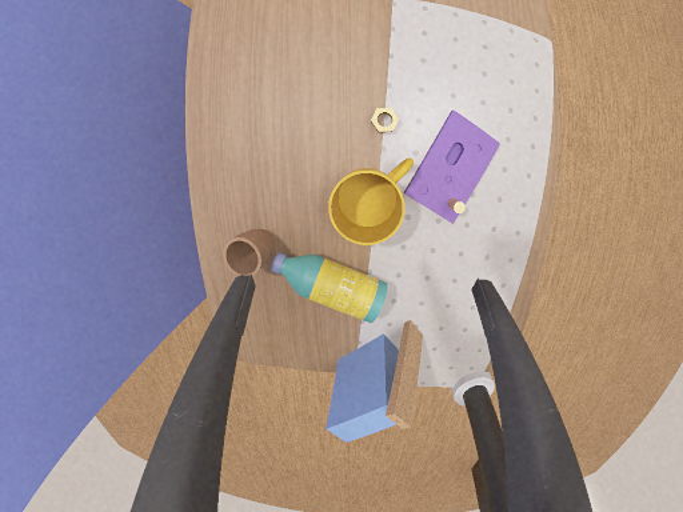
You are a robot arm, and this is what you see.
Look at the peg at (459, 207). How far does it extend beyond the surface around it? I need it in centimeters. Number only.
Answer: 3
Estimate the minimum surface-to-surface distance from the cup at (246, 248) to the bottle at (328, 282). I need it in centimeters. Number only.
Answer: 1
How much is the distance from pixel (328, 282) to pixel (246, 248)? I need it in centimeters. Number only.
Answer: 14
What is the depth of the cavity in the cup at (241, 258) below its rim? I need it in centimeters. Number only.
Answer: 8
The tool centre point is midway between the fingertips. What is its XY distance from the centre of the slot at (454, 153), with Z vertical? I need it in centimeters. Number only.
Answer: 13
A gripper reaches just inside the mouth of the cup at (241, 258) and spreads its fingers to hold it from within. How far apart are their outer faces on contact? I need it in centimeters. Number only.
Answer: 5
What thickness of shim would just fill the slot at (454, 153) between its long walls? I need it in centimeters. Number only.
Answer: 2
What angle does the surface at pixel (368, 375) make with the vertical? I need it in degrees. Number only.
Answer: 0
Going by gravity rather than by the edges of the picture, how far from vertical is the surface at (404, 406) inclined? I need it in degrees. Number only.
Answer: 14
